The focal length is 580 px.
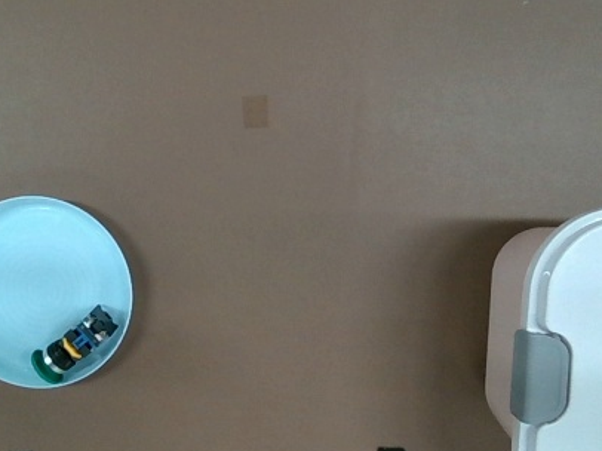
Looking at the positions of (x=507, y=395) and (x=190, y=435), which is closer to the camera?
(x=507, y=395)

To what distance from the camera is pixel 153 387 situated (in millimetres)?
553

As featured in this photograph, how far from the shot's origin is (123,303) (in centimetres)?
53.6

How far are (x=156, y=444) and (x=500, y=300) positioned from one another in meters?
0.356

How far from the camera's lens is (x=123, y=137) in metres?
0.533

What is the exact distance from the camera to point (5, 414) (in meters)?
0.546

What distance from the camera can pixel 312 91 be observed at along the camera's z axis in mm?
542

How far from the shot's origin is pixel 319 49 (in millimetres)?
539

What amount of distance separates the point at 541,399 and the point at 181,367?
1.043 feet

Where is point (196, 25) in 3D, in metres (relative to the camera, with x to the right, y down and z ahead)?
(-0.097, -0.185, 0.530)

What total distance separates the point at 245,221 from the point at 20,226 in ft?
0.716

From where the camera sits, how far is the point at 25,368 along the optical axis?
537 millimetres

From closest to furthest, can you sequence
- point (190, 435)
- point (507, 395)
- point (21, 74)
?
point (507, 395), point (21, 74), point (190, 435)

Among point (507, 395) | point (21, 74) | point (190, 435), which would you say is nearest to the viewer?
point (507, 395)

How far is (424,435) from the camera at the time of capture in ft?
1.883

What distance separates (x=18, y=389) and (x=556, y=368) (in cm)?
48.3

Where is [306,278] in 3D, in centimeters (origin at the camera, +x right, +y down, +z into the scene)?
(0.4, 5.1, 55.4)

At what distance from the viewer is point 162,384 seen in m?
0.553

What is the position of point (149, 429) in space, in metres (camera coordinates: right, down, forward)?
(-0.152, 0.204, 0.556)

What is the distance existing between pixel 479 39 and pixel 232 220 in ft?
0.927

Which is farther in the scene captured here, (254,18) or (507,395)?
(254,18)

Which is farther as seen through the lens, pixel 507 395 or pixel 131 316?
pixel 131 316

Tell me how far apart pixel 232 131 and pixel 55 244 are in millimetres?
202
